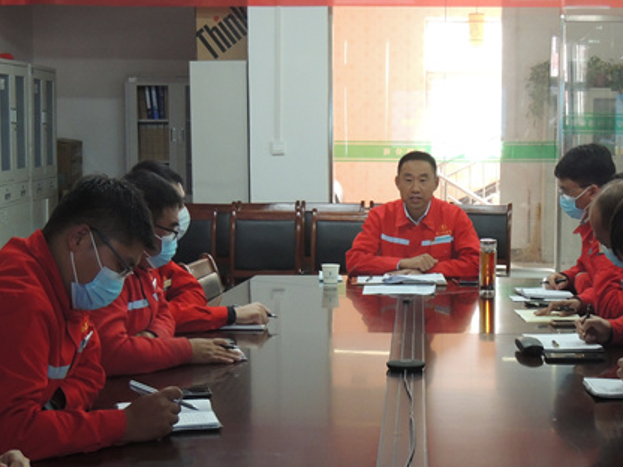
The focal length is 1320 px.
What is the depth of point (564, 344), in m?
4.034
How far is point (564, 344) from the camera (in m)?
4.034
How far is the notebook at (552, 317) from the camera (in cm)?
474.4
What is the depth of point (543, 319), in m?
4.740
